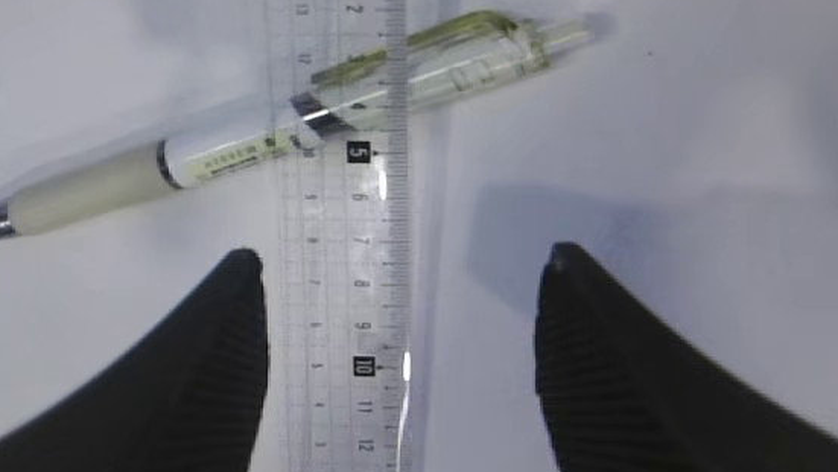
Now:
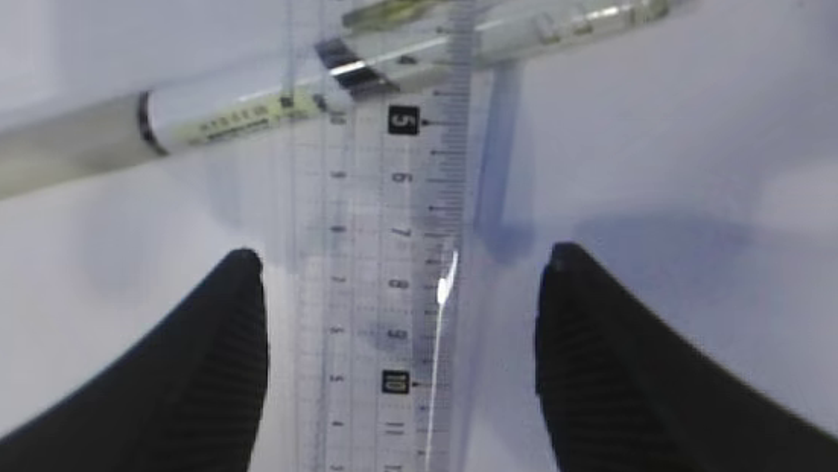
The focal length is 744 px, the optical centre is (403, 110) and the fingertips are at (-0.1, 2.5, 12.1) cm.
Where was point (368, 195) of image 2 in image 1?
[334, 212]
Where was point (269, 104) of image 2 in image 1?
[258, 144]
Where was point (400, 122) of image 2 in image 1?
[356, 154]
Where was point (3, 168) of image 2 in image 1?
[54, 204]
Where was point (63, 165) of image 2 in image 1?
[100, 200]
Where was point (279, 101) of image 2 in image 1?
[264, 142]
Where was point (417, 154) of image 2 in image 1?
[370, 178]
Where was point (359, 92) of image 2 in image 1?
[324, 132]
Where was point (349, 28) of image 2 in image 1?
[315, 84]
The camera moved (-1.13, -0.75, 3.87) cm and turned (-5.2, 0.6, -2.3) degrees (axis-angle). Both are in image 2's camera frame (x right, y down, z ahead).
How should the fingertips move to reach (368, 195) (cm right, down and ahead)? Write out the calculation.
In image 1: (334, 212)
Lens distortion: small
Corrected for the turn = (334, 212) rotated by (5.2, -0.6, 2.3) degrees = (324, 141)
Parallax in y = 141 - 195 = -54 px
Pixels from centre = 141 - 110 = 31 px
Depth = (focal length * move down - pixels from centre * move ahead) / parallax = (744 * (-0.75) - 31 * 3.87) / (-54) = (-558 - 119.97) / (-54) = -677.97 / (-54) = 12.6 cm
Right of the camera = (x - centre x) * depth / focal length = (368 - 403) * 12.6 / 744 = -0.6 cm
Down from the camera = (y - centre y) * depth / focal length = (195 - 110) * 12.6 / 744 = 1.4 cm
From the fingertips = (right, down, depth) - fingertips = (-0.6, 1.4, 12.6) - (-0.1, 2.5, 12.1) = (-0.5, -1.1, 0.5) cm
Between the fingers? maybe
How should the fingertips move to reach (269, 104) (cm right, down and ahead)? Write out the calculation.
In image 1: (258, 144)
Lens distortion: small
Corrected for the turn = (258, 144) rotated by (5.2, -0.6, 2.3) degrees = (250, 70)
Parallax in y = 70 - 104 = -34 px
Pixels from centre = 70 - 110 = -40 px
Depth = (focal length * move down - pixels from centre * move ahead) / parallax = (744 * (-0.75) - (-40) * 3.87) / (-34) = (-558 - (-154.8)) / (-34) = -403.2 / (-34) = 11.9 cm
Right of the camera = (x - centre x) * depth / focal length = (269 - 403) * 11.9 / 744 = -2.1 cm
Down from the camera = (y - centre y) * depth / focal length = (104 - 110) * 11.9 / 744 = -0.1 cm
From the fingertips = (right, down, depth) - fingertips = (-2.1, -0.1, 11.9) - (-0.1, 2.5, 12.1) = (-2.0, -2.6, -0.2) cm
Between the fingers? no
